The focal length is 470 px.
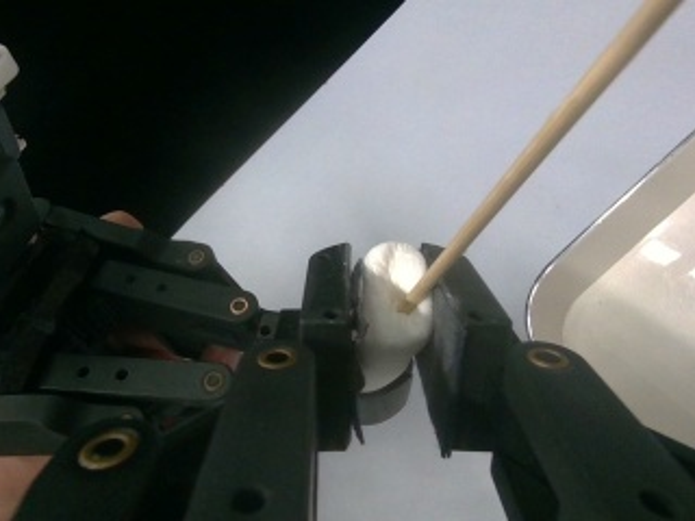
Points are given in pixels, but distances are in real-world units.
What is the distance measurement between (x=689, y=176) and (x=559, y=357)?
0.14m

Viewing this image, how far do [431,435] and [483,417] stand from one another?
4.61 inches

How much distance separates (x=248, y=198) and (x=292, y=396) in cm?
33.5

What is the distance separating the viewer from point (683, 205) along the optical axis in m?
0.17

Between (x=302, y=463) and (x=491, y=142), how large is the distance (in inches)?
9.23

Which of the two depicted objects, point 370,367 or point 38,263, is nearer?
point 370,367

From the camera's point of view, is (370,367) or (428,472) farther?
(428,472)

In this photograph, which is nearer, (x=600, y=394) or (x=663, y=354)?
(x=600, y=394)

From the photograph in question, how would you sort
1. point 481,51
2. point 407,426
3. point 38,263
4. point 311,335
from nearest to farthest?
point 311,335
point 38,263
point 407,426
point 481,51

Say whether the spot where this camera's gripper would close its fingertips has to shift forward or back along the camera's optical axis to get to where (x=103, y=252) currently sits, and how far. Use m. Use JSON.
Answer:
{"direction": "forward", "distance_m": 0.034}

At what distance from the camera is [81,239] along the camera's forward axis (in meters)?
0.14

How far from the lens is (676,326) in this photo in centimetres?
15.7

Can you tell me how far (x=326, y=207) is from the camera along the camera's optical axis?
0.31 meters

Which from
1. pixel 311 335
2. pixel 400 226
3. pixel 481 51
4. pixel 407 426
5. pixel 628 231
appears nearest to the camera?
pixel 311 335

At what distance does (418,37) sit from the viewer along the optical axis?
0.36 metres

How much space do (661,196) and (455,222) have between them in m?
0.09

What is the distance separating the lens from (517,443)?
61 millimetres

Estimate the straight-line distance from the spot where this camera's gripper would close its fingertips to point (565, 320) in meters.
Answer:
0.10

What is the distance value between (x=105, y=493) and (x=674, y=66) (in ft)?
0.85

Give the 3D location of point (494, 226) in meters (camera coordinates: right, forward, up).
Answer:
(0.069, 0.224, 0.016)

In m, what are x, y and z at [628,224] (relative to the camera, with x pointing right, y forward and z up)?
(0.103, 0.175, 0.013)

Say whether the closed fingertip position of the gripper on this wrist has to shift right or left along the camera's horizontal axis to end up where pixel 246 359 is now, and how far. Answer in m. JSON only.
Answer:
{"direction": "left", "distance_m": 0.022}

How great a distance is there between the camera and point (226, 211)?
39.5 centimetres

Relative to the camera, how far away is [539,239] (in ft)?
0.67

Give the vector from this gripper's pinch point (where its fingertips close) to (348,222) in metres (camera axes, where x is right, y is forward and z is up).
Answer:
(-0.006, 0.177, 0.030)

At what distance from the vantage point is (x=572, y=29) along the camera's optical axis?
26.3 centimetres

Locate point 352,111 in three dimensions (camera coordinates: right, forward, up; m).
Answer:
(0.004, 0.356, 0.112)
